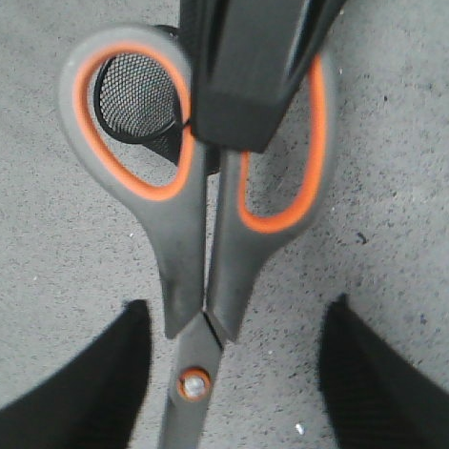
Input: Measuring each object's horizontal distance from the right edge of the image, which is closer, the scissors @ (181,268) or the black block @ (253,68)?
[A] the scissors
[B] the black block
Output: B
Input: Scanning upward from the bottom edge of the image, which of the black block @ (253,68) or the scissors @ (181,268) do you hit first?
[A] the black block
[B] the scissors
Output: B
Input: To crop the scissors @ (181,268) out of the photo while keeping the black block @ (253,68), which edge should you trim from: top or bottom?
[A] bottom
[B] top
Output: A
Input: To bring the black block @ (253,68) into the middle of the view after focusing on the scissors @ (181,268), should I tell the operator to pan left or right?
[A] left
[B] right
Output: B
